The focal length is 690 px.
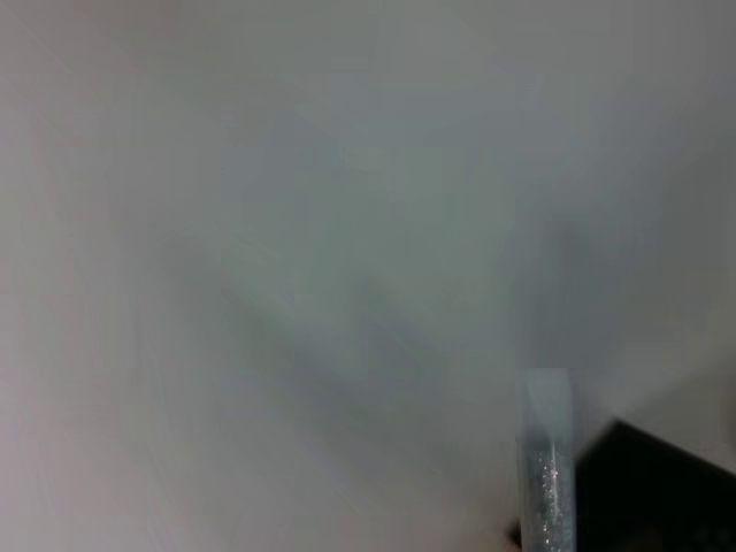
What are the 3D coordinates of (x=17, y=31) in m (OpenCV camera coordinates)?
(-0.115, -0.079, 0.227)

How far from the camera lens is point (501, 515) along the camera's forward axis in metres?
0.303

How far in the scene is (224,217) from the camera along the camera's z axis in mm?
252

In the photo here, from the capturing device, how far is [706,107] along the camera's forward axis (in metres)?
0.304

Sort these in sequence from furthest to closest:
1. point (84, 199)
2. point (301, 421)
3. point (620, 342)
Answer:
point (620, 342) > point (301, 421) > point (84, 199)

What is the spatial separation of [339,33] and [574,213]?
12.0 centimetres

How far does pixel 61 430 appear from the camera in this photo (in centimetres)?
24.6

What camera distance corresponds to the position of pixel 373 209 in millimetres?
268

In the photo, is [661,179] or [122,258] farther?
[661,179]

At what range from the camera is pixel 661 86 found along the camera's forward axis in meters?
0.297

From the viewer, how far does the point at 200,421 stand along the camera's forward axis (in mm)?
260

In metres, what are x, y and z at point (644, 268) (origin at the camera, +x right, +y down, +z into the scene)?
(0.117, -0.004, 0.306)

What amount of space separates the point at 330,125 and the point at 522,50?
0.275 feet

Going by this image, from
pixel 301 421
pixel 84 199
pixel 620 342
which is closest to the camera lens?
pixel 84 199

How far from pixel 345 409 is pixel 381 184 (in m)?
0.090

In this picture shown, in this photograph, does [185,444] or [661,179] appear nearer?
[185,444]

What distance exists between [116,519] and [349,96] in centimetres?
17.7

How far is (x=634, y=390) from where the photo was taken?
1.028ft

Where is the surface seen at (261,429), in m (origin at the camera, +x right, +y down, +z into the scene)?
(-0.044, 0.058, 0.267)

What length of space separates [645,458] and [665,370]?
0.055 metres

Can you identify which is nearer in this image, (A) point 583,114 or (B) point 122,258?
(B) point 122,258

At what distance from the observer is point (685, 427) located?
12.75 inches

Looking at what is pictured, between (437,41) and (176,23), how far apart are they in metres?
0.095
